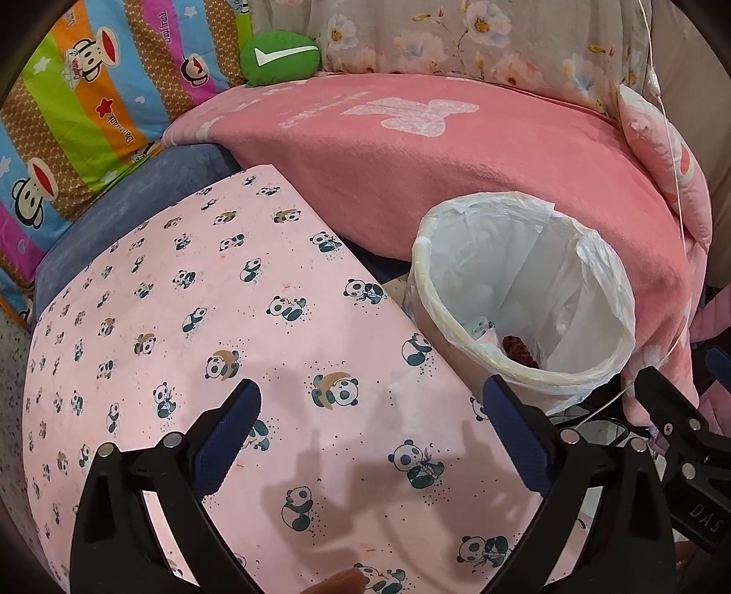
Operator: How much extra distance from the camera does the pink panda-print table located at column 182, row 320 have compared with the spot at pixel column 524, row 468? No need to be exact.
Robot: About 0.17 meters
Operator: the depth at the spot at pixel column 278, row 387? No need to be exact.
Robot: About 0.19 meters
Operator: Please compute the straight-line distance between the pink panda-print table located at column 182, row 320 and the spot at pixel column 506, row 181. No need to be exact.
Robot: About 0.41 meters
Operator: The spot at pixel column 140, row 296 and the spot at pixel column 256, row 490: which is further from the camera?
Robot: The spot at pixel column 140, row 296
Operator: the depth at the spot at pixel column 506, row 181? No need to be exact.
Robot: About 0.31 meters
